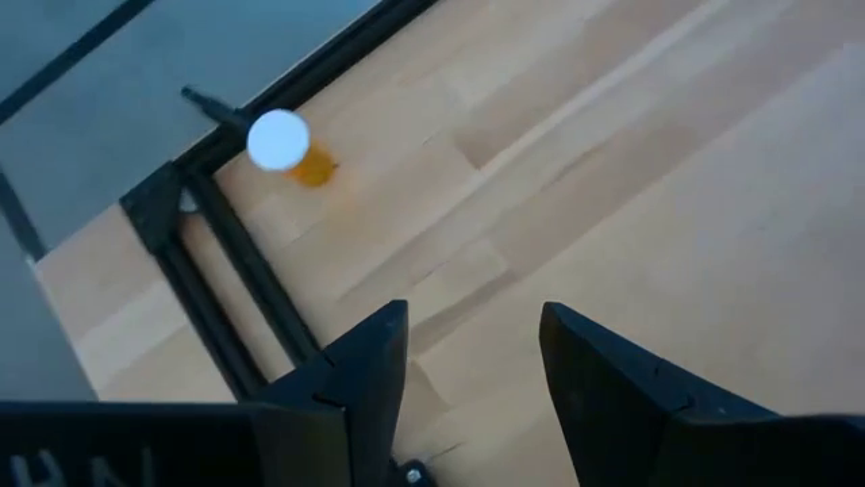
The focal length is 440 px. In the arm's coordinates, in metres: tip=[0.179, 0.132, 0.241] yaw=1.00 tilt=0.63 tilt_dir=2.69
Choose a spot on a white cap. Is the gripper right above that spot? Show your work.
White cap: pixel (277, 137)
Going straight down, the gripper lands at: (477, 360)
Offset right in the image: about -0.143 m
Offset up in the image: about 0.158 m
Image right, in the arm's axes = (cos(yaw), sin(yaw)) = (cos(1.00), sin(1.00)) = (0.540, 0.841)
Image up, in the arm's axes = (-sin(yaw), cos(yaw)) = (-0.841, 0.540)
Move = offset right * image right + offset up * image up = -0.143 * (0.540, 0.841) + 0.158 * (-0.841, 0.540) = (-0.210, -0.035) m
Target = tip + move = (0.179, 0.132) + (-0.210, -0.035) = (-0.031, 0.097) m
Distance to move = sqrt((-0.210)^2 + (-0.035)^2) = 0.213 m
Lined up (within 0.02 m)? 0.213 >= 0.02, so no
